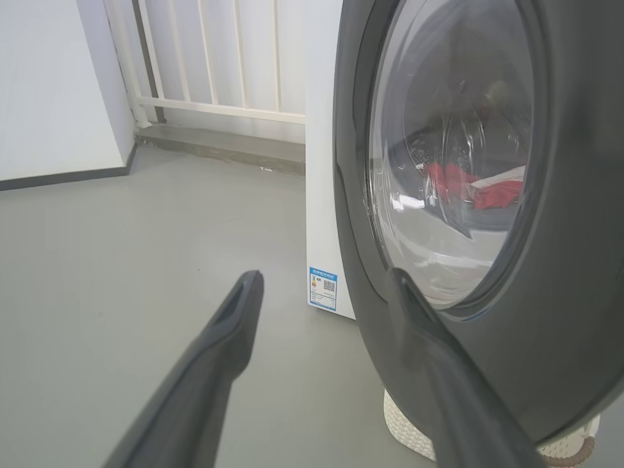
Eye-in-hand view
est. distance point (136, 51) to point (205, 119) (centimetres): 43.4
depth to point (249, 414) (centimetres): 57.7
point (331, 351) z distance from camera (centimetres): 68.5
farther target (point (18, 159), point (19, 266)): point (18, 159)
